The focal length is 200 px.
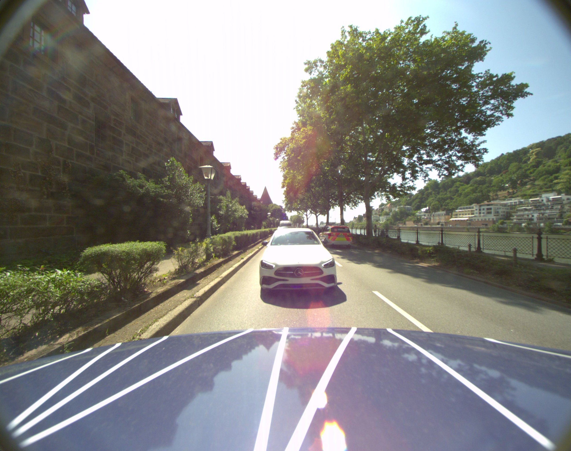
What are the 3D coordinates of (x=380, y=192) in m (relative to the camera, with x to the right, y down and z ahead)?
(14.93, -5.55, 31.89)

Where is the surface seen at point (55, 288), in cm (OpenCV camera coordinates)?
(-280, 74, 244)

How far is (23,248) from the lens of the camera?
5951 mm

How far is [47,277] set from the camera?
518 cm

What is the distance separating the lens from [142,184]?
8.80 m

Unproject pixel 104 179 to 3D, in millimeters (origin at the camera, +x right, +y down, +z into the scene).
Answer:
(-7272, -1911, 7989)

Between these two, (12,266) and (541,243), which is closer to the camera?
(12,266)

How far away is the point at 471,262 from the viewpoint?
6493mm

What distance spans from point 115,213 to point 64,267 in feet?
9.39

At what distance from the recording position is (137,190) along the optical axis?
8.87m

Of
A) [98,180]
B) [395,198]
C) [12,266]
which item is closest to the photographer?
[12,266]

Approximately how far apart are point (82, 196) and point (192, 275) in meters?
5.58

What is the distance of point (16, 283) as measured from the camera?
15.6 feet

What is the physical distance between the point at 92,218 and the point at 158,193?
2442 mm

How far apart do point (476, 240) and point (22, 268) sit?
1764 centimetres

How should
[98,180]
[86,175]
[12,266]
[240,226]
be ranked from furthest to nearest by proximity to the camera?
[240,226], [86,175], [98,180], [12,266]

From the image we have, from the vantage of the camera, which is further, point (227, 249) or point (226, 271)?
point (227, 249)

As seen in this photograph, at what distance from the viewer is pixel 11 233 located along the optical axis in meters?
5.69

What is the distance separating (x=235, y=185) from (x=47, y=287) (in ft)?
99.6

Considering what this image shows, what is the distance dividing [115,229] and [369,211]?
19.0 metres

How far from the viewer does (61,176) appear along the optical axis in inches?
273

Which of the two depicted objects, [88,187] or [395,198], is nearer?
[88,187]

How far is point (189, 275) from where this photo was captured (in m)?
5.42
